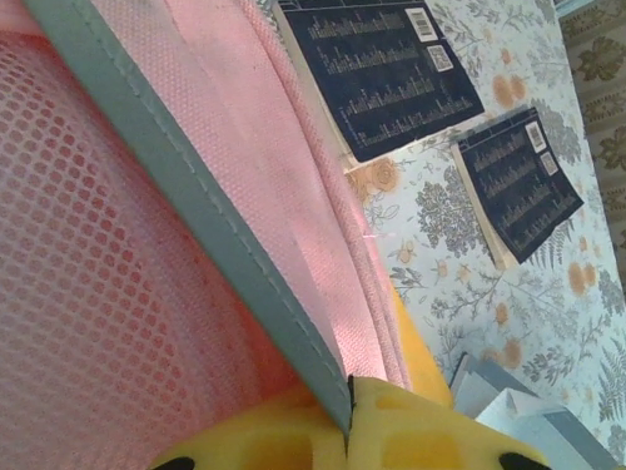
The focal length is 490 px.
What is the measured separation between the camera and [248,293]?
0.071 m

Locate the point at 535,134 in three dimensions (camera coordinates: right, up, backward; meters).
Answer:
(0.258, 0.116, -0.549)

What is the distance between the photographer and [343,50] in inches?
14.49

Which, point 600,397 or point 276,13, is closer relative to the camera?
point 276,13

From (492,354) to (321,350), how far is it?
409mm

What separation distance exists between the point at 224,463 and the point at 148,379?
0.134ft

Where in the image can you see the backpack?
(56, 298)

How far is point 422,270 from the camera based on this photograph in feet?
1.307

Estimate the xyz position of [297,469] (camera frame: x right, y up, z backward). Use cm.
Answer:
(-0.2, -3.5, -7.3)

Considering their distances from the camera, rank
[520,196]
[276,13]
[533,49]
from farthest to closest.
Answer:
[533,49] > [520,196] > [276,13]

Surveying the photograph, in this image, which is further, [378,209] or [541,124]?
[541,124]

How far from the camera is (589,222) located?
0.619 meters

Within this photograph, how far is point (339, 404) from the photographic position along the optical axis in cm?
7.7

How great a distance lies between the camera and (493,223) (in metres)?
0.454

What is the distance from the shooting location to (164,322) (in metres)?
0.099

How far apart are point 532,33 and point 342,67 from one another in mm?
392

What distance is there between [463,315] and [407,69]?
21.7 centimetres

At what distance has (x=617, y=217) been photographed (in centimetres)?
71.0
